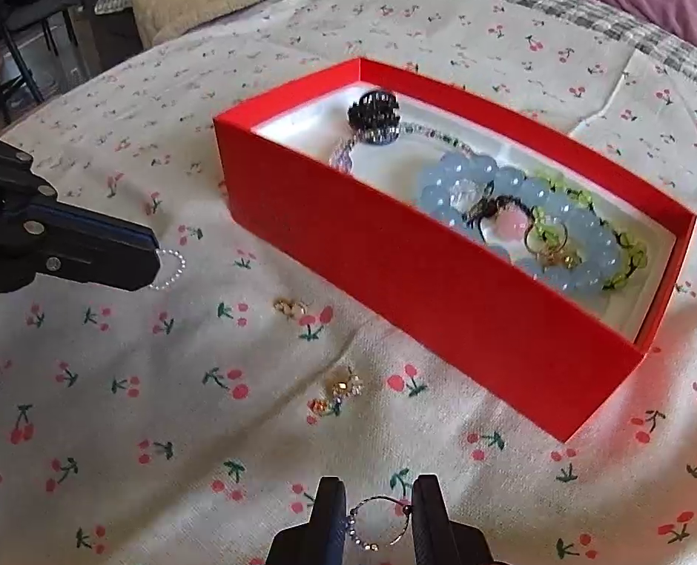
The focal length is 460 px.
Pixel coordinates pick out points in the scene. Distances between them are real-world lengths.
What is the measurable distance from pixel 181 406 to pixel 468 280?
0.107 meters

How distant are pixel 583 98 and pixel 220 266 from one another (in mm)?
301

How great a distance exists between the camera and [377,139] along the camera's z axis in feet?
0.636

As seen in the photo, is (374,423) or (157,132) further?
(157,132)

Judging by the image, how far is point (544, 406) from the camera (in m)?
0.135

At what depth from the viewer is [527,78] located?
322 millimetres

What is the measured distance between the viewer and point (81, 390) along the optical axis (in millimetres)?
155

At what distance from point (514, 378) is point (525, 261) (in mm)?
38

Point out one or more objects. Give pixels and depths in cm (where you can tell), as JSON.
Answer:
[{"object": "red box", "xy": [437, 290], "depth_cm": 14.3}, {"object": "small hoop ring", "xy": [377, 521]}]

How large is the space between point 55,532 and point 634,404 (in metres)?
0.216

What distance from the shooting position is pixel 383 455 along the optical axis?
139 millimetres

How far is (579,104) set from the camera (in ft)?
0.988

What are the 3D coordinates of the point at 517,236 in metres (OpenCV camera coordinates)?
(0.059, -0.018, 0.153)

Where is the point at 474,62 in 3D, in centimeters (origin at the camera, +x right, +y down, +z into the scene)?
(9.4, -17.9, 32.4)

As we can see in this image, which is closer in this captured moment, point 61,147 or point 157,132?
point 157,132

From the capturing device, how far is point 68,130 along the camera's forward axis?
34.1cm

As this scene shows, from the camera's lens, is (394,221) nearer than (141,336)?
Yes

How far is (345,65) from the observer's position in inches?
8.46
